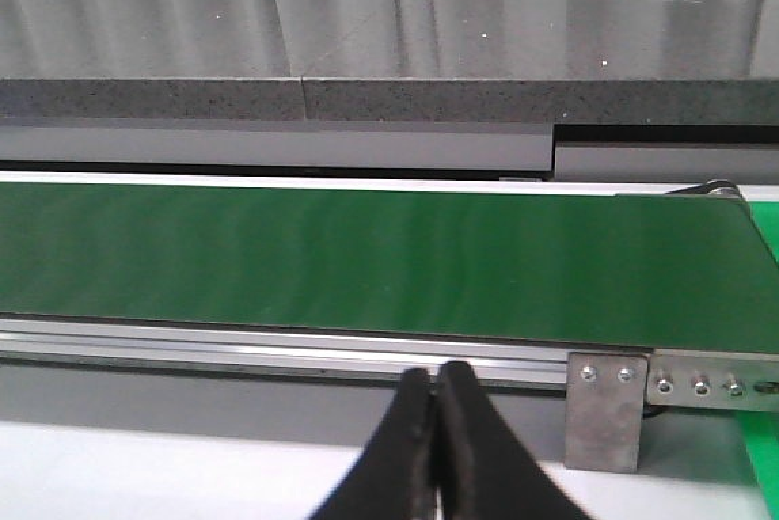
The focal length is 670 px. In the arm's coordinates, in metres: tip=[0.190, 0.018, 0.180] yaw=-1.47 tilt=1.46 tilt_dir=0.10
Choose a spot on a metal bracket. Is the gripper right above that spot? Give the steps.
Metal bracket: at (604, 383)
Where the gripper would land: below the picture
Offset right in the picture ~ 0.070 m
Offset up in the picture ~ 0.141 m
Picture right, in the arm's axes = (cos(yaw), sin(yaw)) = (cos(-1.47), sin(-1.47)) = (0.101, -0.995)
Picture up, in the arm's axes = (-sin(yaw), cos(yaw)) = (0.995, 0.101)
Move = offset right * picture right + offset up * picture up = 0.070 * (0.101, -0.995) + 0.141 * (0.995, 0.101) = (0.147, -0.055) m
Goal = tip + move = (0.190, 0.018) + (0.147, -0.055) = (0.337, -0.037) m
Length of the move = sqrt(0.147**2 + (-0.055)**2) = 0.157 m
Lined up (within 0.02 m)? 0.157 >= 0.02, so no
